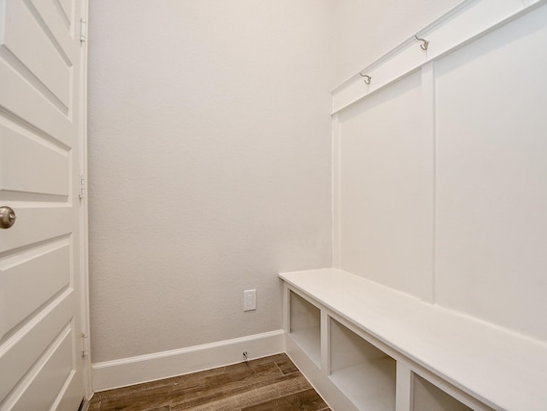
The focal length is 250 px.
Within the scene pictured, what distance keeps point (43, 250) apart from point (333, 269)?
1.63 meters

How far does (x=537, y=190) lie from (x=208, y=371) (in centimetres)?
186

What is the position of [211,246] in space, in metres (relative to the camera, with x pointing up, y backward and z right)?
(-0.26, -1.61, -0.40)

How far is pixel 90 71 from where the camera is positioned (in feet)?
4.55

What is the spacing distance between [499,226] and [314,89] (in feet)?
4.76

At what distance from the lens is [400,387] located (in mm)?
852

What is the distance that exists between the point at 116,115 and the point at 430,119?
1662 mm

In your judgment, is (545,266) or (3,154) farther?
(545,266)

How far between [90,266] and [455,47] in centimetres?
209

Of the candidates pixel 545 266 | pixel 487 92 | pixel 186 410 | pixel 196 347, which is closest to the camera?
pixel 545 266

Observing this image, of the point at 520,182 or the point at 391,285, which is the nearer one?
the point at 520,182

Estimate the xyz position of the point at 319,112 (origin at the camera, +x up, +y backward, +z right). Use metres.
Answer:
(0.71, -1.89, 0.36)

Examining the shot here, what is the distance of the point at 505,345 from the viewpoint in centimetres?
84

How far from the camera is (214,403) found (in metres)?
1.29

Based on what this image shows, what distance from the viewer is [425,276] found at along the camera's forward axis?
1.21 m

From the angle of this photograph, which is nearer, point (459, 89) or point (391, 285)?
point (459, 89)

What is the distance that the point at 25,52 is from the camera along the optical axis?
2.55ft

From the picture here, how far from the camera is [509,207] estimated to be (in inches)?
35.9

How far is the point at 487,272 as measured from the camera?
3.22ft

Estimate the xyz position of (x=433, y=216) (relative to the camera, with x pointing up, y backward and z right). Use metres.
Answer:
(-0.05, -1.18, 0.77)

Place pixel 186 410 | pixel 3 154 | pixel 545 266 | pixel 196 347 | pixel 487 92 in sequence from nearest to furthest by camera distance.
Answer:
pixel 3 154
pixel 545 266
pixel 487 92
pixel 186 410
pixel 196 347

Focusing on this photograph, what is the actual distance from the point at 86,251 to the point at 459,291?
6.00ft

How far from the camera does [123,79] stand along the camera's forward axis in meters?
1.44
